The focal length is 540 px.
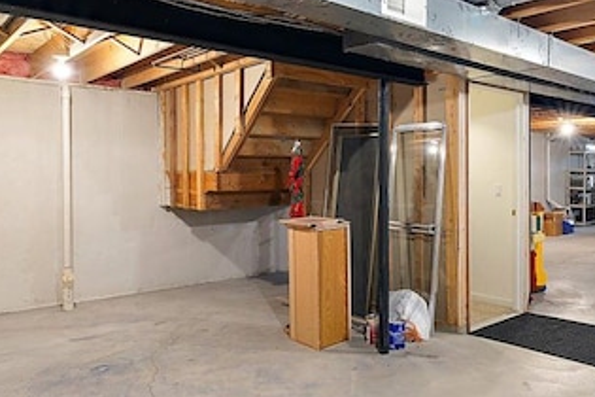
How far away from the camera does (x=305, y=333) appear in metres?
4.06

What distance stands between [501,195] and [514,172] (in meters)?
0.28

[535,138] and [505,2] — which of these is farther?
[535,138]

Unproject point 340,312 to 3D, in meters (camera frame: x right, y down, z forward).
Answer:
(0.35, 0.84, 4.03)

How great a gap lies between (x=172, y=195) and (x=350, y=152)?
2.39 meters

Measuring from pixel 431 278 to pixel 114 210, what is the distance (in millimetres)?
3496

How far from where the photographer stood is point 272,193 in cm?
634

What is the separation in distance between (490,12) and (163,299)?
4347 millimetres

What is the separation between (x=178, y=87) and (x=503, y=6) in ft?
13.4

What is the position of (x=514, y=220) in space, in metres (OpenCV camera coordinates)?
(1.91, 0.19, 4.44)

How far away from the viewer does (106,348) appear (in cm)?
430

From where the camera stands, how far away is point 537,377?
3128 millimetres

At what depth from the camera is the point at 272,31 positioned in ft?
9.94

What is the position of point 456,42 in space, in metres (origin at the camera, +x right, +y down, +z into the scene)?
(0.81, -0.80, 2.61)

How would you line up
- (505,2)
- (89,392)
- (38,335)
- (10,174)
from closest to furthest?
(505,2) → (89,392) → (38,335) → (10,174)

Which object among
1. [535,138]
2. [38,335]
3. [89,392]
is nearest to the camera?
[89,392]

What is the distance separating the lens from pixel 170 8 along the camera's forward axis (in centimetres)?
269

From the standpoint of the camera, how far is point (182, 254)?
6494 mm

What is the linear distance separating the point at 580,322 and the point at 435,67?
2.56m

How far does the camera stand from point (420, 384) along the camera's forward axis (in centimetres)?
316

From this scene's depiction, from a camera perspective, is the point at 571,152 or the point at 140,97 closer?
the point at 140,97

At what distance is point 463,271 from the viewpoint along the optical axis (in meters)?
4.11

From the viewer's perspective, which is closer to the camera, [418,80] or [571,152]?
[418,80]
